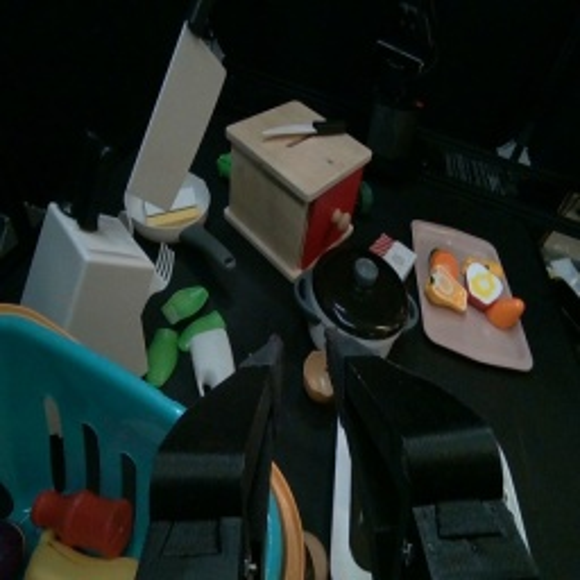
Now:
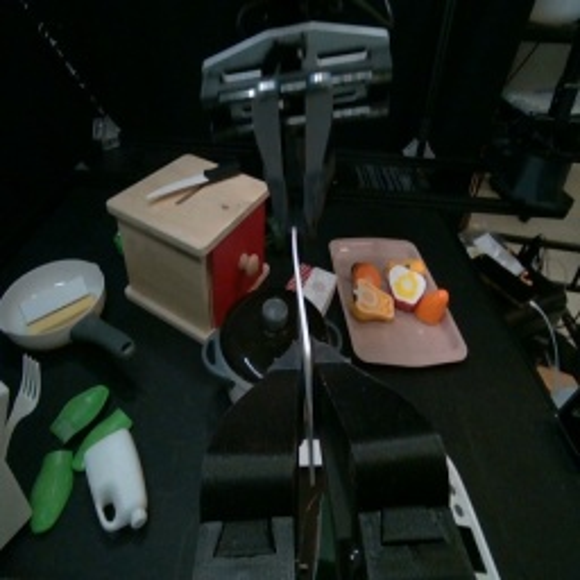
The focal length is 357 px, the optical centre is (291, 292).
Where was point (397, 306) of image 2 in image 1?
[470, 302]
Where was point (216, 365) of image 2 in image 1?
[305, 301]
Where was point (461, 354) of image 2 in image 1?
[526, 365]
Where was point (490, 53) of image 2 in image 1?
out of view
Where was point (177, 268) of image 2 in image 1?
[280, 205]
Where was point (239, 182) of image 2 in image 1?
[343, 141]
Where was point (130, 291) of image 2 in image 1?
[228, 212]
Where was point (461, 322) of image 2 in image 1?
[530, 336]
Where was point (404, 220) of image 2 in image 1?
[488, 221]
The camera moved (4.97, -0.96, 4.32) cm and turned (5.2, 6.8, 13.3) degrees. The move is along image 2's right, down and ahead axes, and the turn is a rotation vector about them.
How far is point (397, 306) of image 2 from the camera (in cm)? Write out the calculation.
In image 1: (470, 302)
Lens distortion: small
With the camera's turn undone = (470, 302) rotated by (-5.2, -6.8, -13.3) degrees = (422, 298)
Parallax in x = 422 - 397 = 25 px
Pixels from centre = 422 - 291 = 131 px
Depth = (focal length * move right - pixels from centre * move ahead) / parallax = (357 * 4.97 - 131 * 4.32) / 25 = (1774.29 - 565.92) / 25 = 1208.37 / 25 = 48.3 cm
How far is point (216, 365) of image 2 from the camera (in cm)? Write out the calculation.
In image 1: (305, 301)
Lens distortion: small, but non-square pixels can throw off triangulation
Depth by eye: about 35.1 cm
